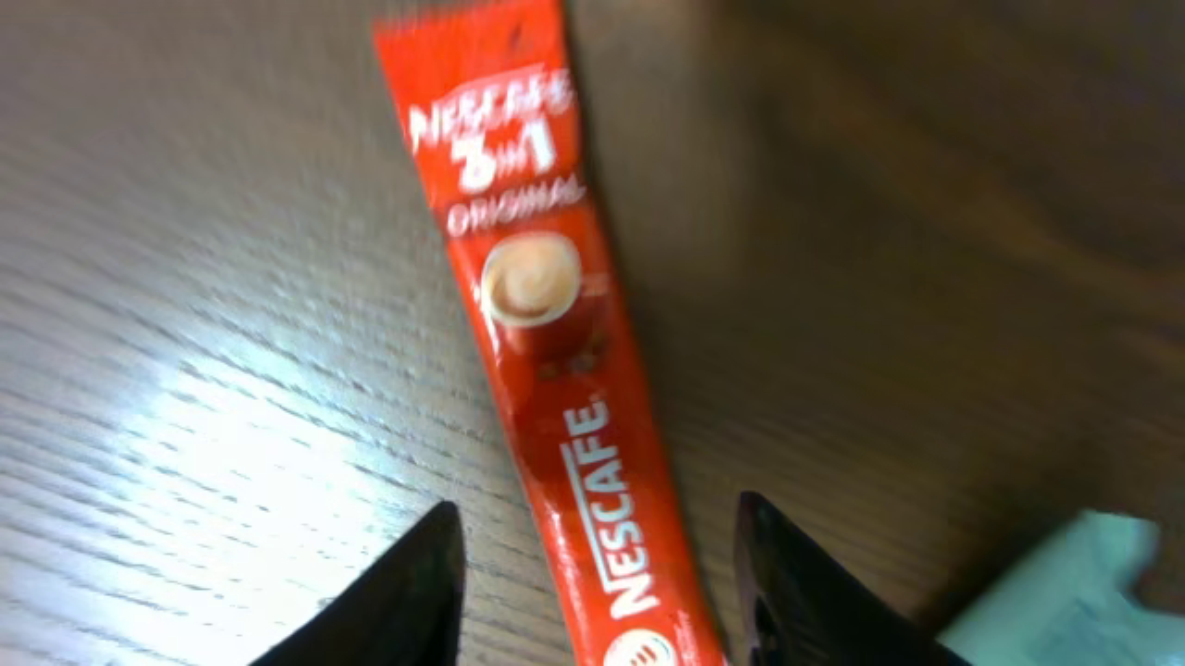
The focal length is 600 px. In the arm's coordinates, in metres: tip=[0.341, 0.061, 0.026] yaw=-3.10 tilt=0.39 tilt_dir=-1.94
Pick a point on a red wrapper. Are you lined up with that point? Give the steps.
Red wrapper: at (474, 61)
Going straight down, the gripper lands at: (563, 486)
Gap right in the picture ≈ -0.018 m
Gap up in the picture ≈ 0.084 m
Picture right, in the arm's axes = (cos(yaw), sin(yaw)) = (cos(-3.10), sin(-3.10)) = (-0.999, -0.042)
Picture up, in the arm's axes = (-sin(yaw), cos(yaw)) = (0.042, -0.999)
Move = gap right × picture right + gap up × picture up = -0.018 × (-0.999, -0.042) + 0.084 × (0.042, -0.999) = (0.022, -0.083) m
Goal = tip + move = (0.341, 0.061) + (0.022, -0.083) = (0.363, -0.022) m
Length of the move = √(0.022² + (-0.083)²) = 0.086 m
Lined up (within 0.02 m)? 0.086 ≥ 0.02, so no
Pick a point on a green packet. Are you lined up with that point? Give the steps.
Green packet: at (1056, 618)
Going straight down, the gripper lands at: (563, 486)
Gap right in the picture ≈ 0.103 m
Gap up in the picture ≈ -0.028 m
Picture right, in the arm's axes = (cos(yaw), sin(yaw)) = (cos(-3.10), sin(-3.10)) = (-0.999, -0.042)
Picture up, in the arm's axes = (-sin(yaw), cos(yaw)) = (0.042, -0.999)
Move = gap right × picture right + gap up × picture up = 0.103 × (-0.999, -0.042) + (-0.028) × (0.042, -0.999) = (-0.104, 0.024) m
Goal = tip + move = (0.341, 0.061) + (-0.104, 0.024) = (0.237, 0.085) m
Length of the move = √((-0.104)² + 0.024²) = 0.107 m
Lined up (within 0.02 m)? 0.107 ≥ 0.02, so no
